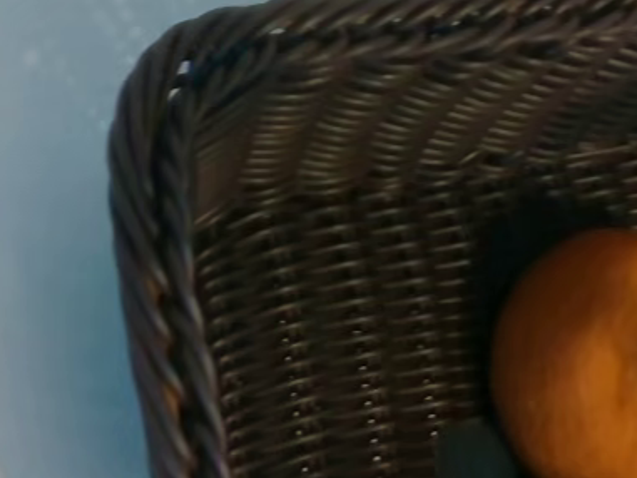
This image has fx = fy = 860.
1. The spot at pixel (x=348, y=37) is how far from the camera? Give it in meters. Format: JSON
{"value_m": 0.159}
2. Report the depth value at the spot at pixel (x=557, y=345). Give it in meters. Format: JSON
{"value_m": 0.211}
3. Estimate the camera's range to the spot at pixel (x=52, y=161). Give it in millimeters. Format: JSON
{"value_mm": 199}
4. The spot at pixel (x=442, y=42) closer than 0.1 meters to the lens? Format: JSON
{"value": false}
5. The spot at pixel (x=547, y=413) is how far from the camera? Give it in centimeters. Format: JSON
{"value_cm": 21.2}
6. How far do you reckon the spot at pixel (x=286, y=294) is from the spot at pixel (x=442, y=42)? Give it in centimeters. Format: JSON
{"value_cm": 7.7}
